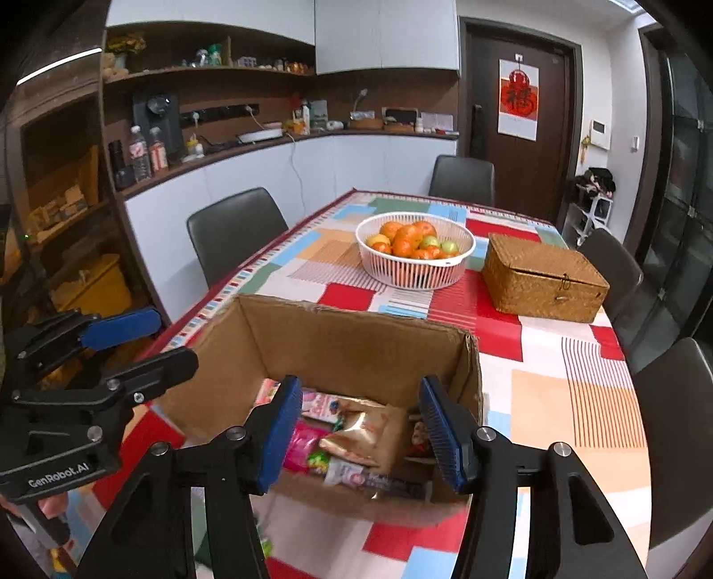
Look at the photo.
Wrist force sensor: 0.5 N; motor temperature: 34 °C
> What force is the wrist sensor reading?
0.5 N
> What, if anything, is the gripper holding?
The gripper isn't holding anything.
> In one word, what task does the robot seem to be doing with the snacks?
Packing
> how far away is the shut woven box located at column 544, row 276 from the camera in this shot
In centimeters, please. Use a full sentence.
From the lens, the shut woven box located at column 544, row 276 is about 40.0 centimeters away.
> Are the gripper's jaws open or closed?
The gripper's jaws are open.
